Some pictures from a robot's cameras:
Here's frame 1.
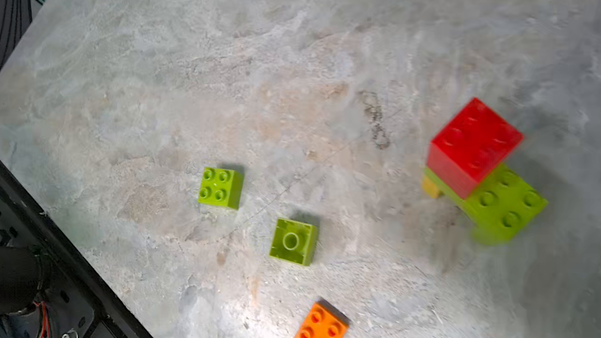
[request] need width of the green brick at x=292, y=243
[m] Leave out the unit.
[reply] 0.036
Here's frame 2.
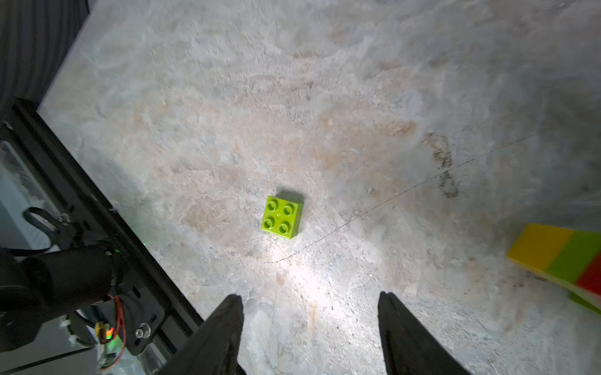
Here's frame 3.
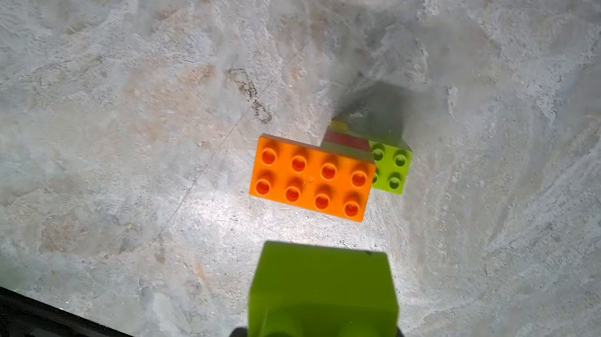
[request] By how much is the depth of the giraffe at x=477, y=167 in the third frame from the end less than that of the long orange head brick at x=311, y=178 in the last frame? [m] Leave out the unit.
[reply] 0.039
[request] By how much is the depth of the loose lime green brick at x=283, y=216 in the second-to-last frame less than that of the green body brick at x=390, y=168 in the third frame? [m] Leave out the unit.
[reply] 0.049
